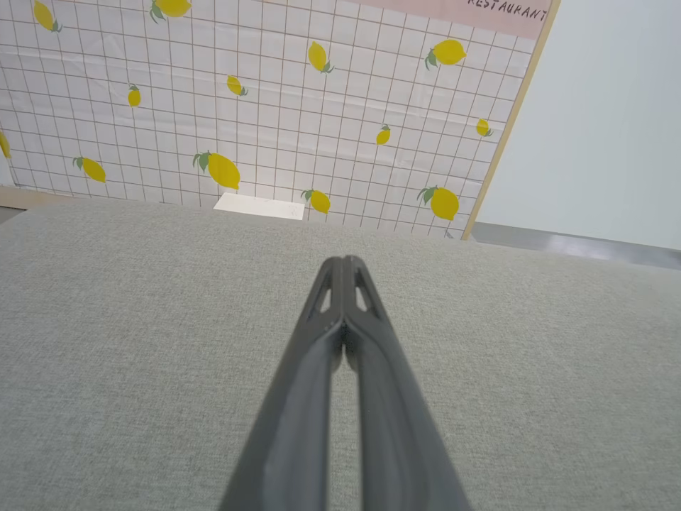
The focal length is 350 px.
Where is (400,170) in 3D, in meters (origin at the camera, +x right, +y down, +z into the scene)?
(0.150, -0.217, 0.876)

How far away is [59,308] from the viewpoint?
0.242m

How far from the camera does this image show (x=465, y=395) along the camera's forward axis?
0.235m

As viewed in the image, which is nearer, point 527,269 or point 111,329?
point 111,329

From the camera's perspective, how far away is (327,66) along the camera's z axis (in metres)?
0.739

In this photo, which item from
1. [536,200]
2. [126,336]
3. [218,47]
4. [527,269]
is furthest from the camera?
[536,200]

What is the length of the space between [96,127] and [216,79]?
0.326 meters

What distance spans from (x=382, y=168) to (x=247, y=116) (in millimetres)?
349

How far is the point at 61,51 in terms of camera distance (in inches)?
27.33

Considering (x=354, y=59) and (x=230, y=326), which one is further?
(x=354, y=59)

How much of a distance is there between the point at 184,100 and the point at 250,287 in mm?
675

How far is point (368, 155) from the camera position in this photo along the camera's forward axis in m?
0.853

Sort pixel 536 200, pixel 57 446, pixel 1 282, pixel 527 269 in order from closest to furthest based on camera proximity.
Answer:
1. pixel 57 446
2. pixel 1 282
3. pixel 527 269
4. pixel 536 200

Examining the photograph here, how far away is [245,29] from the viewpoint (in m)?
0.692

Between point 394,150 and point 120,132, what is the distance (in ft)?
2.193

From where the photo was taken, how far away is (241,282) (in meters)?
0.293

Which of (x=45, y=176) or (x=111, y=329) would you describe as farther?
(x=45, y=176)

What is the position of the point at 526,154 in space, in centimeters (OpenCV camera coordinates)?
(55.6, -30.6, 104.2)

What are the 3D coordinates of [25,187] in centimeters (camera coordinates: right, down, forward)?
(-84.7, -18.2, 87.0)

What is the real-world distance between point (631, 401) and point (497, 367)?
10.0 centimetres

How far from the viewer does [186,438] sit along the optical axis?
184mm

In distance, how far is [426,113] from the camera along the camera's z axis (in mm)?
801

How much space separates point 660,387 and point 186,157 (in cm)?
92.4
